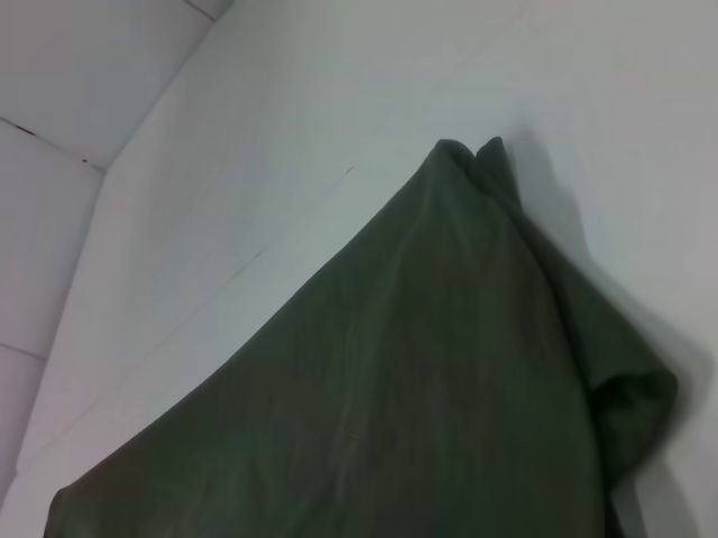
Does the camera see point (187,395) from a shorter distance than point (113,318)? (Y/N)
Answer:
Y
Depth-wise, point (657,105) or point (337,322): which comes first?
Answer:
point (657,105)
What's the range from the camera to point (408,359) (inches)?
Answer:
approximately 13 inches
